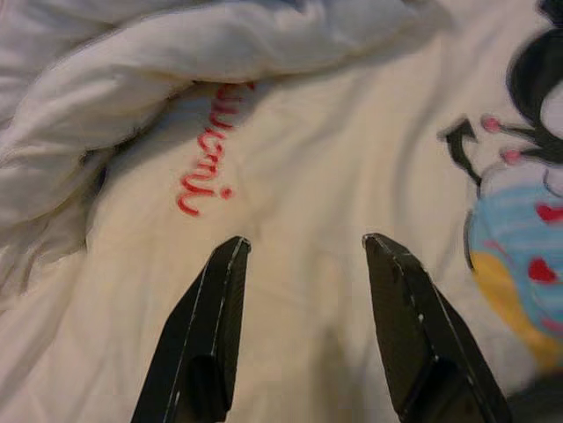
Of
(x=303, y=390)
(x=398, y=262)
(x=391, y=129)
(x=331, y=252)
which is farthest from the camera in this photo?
(x=391, y=129)

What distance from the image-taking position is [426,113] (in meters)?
0.243

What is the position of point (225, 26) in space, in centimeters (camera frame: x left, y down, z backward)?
(3.7, -11.7, -22.7)

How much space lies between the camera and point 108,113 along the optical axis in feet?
0.751

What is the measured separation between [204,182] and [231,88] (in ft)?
0.287

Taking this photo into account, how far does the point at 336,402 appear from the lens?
17.1cm

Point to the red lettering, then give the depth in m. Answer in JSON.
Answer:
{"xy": [204, 145], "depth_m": 0.252}

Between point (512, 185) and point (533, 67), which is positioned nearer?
point (512, 185)

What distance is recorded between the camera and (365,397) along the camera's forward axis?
171mm

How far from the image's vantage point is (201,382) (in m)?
0.072

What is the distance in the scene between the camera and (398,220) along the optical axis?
8.19 inches

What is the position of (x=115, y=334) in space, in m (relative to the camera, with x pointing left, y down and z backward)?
(0.095, 0.068, -0.205)

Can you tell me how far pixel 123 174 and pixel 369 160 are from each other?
17.0 centimetres

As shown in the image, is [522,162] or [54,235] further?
[54,235]

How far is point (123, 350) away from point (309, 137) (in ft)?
0.556

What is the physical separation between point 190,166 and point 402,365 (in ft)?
0.644

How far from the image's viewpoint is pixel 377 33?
253 mm

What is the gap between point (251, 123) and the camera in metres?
0.256
